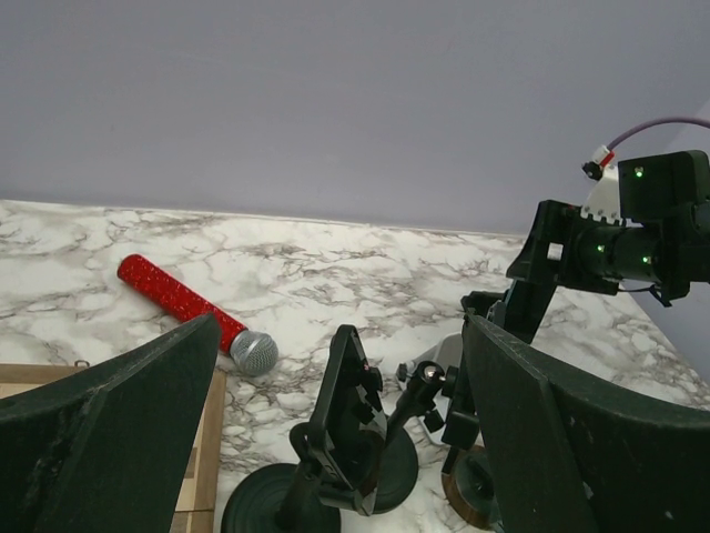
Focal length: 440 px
What's the depth of the round-base stand at (346, 416) in this frame? In m, please. Tell me briefly.
=> The camera is 0.25m from the round-base stand at (346, 416).
Find the depth of pixel (413, 185). In m, please. Tell me briefly.
=> About 0.78m.
Which one's nearer, pixel (295, 201) or pixel (609, 493)? Tell me briefly.
=> It's pixel (609, 493).
how far past pixel (372, 386) is pixel (60, 373), depth-wise
In m, please. Tell me briefly.
=> Roughly 0.14m.
How far is pixel (509, 360) from me, looking through this camera? In m, please. Tell me briefly.
=> Depth: 0.11m.
Where along the depth axis is pixel (24, 117), counting from the camera? In m, please. Tell me briefly.
=> It's 0.55m away.
What's the distance between pixel (509, 360) and the round-base stand at (346, 416)? In m, please. Tell me briefly.
=> My estimate is 0.16m.
